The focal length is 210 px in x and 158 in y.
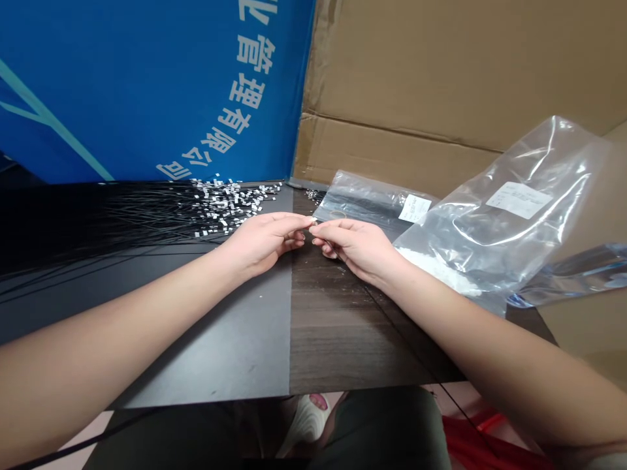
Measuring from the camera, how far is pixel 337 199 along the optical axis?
16.55 inches

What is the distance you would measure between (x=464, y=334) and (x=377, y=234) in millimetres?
164

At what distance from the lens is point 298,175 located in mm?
438

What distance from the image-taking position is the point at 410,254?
1.166 ft

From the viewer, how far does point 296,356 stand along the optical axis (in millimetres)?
223

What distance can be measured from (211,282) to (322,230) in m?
0.15

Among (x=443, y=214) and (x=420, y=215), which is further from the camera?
(x=420, y=215)

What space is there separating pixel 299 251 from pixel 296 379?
20.2 cm

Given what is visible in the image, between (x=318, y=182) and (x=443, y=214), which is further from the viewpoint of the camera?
(x=318, y=182)

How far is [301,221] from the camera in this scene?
0.27 m

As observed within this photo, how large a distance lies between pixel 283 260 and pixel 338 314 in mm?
126

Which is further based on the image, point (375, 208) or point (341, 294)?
point (375, 208)

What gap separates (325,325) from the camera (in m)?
0.25

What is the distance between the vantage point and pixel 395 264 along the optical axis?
236 millimetres

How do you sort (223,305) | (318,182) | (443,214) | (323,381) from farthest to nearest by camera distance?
(318,182) → (443,214) → (223,305) → (323,381)

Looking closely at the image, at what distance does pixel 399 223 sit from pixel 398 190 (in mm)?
88

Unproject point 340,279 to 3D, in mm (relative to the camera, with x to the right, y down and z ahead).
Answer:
(41, 87, 307)

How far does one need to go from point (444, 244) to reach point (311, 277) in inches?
9.44

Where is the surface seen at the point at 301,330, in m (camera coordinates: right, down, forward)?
(-0.014, 0.149, 0.243)

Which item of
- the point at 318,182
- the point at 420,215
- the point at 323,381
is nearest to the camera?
the point at 323,381

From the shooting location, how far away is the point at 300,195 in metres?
0.46

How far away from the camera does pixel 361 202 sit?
41.6 cm

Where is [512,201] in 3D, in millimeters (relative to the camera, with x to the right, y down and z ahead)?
(301, -67, 311)
